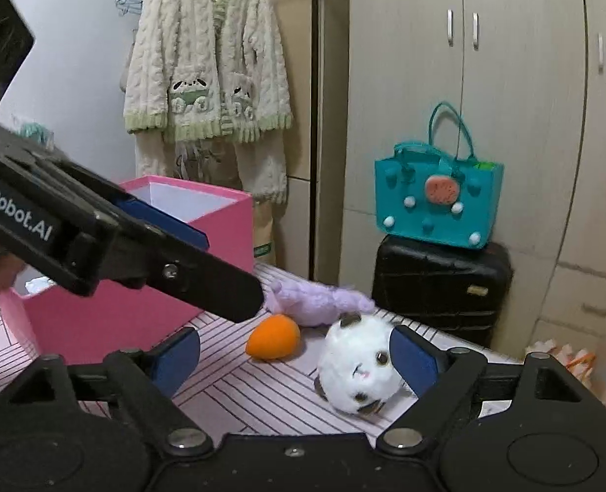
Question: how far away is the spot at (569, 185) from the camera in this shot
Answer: 78.0 centimetres.

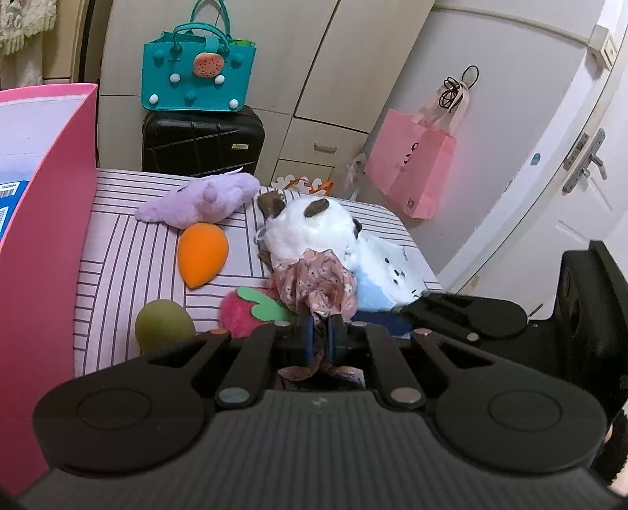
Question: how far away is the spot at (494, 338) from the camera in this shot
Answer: 14.6 centimetres.

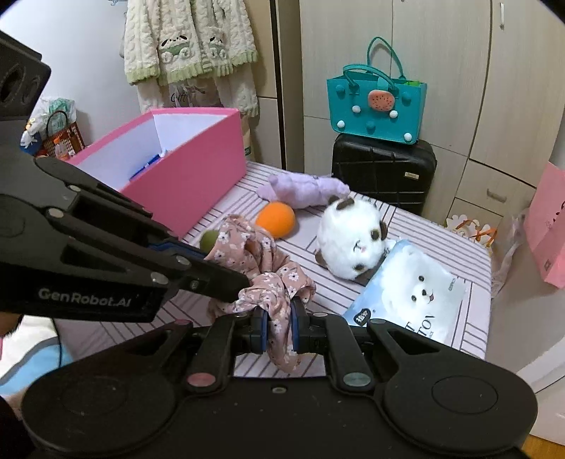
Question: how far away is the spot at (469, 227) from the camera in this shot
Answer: 89.7 centimetres.

